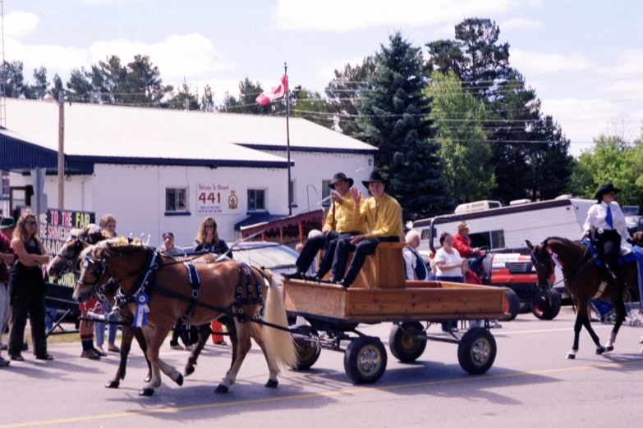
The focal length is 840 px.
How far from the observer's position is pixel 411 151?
4497 cm

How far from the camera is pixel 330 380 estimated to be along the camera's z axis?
11.1m

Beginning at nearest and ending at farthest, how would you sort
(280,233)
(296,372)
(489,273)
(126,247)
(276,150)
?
(126,247), (296,372), (489,273), (280,233), (276,150)

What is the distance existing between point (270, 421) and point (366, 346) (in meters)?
2.31

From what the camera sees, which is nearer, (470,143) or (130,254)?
(130,254)

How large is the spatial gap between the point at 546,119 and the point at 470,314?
66.3 m

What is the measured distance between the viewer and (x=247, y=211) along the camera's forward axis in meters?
36.8

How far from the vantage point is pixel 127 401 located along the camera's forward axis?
953cm

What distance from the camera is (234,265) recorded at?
10.7 metres

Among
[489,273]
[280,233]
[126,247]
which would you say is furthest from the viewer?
[280,233]

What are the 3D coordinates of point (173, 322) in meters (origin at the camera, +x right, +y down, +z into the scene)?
(-1.74, 1.28, 9.91)

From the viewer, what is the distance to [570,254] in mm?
13094

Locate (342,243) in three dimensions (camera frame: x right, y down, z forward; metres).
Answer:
(0.27, 0.38, 10.79)

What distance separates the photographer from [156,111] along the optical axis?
4375 cm

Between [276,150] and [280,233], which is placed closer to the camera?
[280,233]

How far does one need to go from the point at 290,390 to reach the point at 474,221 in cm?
1573

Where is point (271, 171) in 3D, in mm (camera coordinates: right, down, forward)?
(-2230, -1883, 37469)

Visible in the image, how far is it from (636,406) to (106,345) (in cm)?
891

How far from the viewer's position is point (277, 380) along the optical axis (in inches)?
414

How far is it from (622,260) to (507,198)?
60.8 meters

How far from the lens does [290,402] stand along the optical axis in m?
9.61

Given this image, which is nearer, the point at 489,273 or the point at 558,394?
the point at 558,394

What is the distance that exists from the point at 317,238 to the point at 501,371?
3.25m
